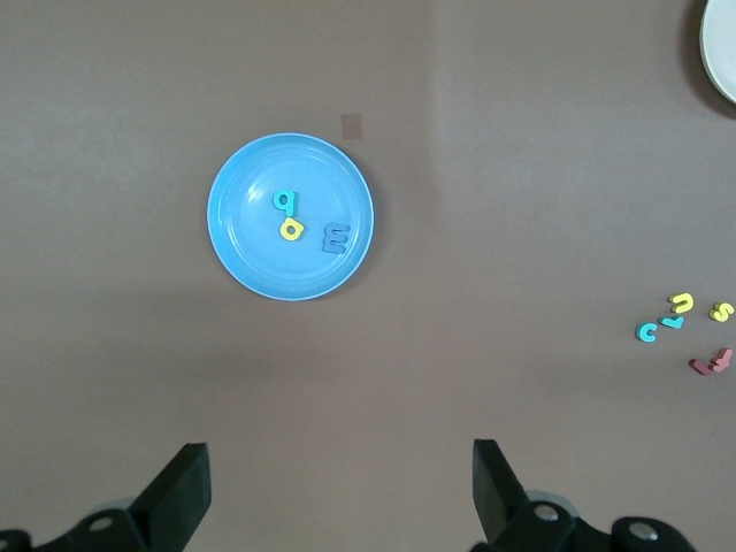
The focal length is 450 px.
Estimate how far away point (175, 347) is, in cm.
57.8
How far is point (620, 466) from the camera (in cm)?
60.4
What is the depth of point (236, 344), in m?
0.578
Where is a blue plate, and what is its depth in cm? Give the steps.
Position in the image: (290, 207)
Opposite edges: (290, 133), (290, 300)
Apparent size = 300 - 133 = 167 px
Actual size ≈ 19.9 cm
Distance from the camera = focal length * actual size / apparent size = 450 * 19.9 / 167 = 53.6 cm
